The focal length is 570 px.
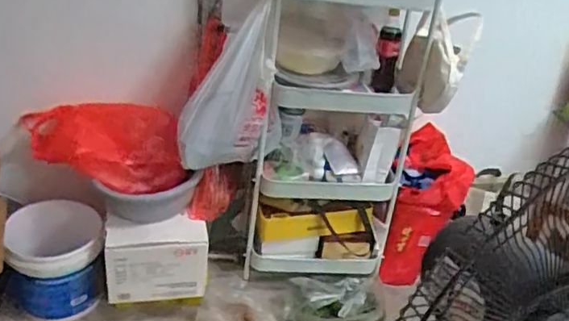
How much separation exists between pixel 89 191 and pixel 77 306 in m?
0.35

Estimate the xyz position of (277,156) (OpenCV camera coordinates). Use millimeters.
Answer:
(-19, -10, 1634)

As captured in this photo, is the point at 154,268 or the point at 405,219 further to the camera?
the point at 405,219

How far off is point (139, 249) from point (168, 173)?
0.688 ft

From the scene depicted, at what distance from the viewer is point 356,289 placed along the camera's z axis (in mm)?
1734

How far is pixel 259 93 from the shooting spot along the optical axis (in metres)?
1.42

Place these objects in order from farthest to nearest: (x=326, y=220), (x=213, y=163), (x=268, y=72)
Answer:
(x=326, y=220), (x=213, y=163), (x=268, y=72)

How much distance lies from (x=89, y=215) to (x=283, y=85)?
616 millimetres

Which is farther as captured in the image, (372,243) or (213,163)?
(372,243)

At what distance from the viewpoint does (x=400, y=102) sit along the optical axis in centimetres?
151.3

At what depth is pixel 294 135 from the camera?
1.63 metres

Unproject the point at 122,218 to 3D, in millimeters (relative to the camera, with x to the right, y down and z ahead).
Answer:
(-409, 145, 1463)

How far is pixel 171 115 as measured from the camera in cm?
156.3

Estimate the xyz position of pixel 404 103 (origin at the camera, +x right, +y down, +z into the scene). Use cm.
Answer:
(31.7, -15.0, 150.9)

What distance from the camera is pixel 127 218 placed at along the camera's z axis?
146.5 cm

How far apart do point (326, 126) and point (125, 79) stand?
0.56 metres

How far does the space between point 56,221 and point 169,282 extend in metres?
0.34

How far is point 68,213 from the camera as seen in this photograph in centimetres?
155.5

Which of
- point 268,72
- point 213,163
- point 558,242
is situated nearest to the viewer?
point 558,242

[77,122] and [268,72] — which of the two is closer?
[268,72]

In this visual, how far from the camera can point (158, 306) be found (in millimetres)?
1629

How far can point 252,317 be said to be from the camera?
1.55m

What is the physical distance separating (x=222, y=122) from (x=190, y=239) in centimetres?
32.1
